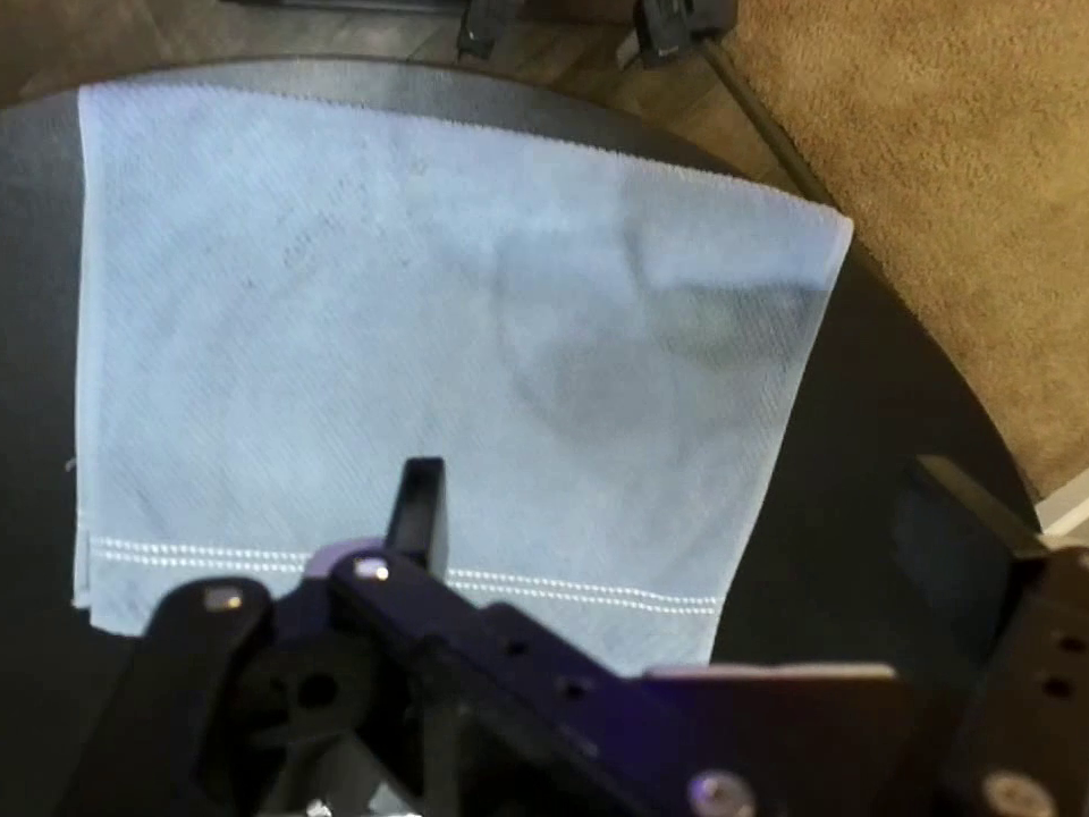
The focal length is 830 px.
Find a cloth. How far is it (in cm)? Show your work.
Position in the image: (301, 330)
Opposite edges: (78, 335), (797, 390)
Size in pixels = √((797 - 78)² + (390 - 335)²) = 721 px
Physical size ≈ 43.2 cm
Depth = focal length × physical size / size in pixels = 830 × 43.2 / 721 = 49.7 cm
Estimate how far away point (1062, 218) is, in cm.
132.4
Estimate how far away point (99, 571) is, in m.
0.519
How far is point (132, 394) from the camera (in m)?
0.491
